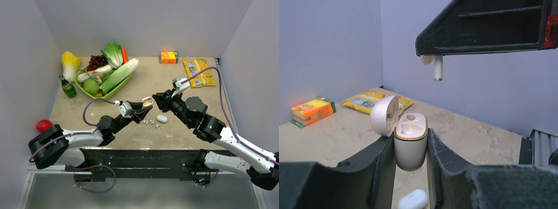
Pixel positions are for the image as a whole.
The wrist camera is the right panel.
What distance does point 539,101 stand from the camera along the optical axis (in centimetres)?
57.6

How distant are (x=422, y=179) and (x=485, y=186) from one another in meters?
0.41

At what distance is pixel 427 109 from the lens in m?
0.71

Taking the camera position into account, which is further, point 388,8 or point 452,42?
point 388,8

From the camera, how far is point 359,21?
70.1 centimetres

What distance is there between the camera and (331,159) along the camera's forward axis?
0.45m

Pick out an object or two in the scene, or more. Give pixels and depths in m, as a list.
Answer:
- charging case (409, 148): 0.106 m

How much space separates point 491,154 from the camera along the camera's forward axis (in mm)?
506

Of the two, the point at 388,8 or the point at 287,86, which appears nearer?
the point at 287,86

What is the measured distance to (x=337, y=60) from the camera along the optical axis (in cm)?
67.0

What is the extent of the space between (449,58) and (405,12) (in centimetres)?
27.7

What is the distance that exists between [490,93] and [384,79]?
55.3 centimetres

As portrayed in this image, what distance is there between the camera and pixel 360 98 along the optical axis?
721mm

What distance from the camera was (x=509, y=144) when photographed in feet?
1.81

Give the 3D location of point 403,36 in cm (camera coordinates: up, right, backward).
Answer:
(31.4, -8.2, -76.5)

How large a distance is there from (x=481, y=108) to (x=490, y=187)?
0.70 metres

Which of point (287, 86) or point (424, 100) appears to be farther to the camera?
point (424, 100)

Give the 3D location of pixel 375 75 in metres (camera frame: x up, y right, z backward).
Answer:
(0.153, -0.236, -0.870)
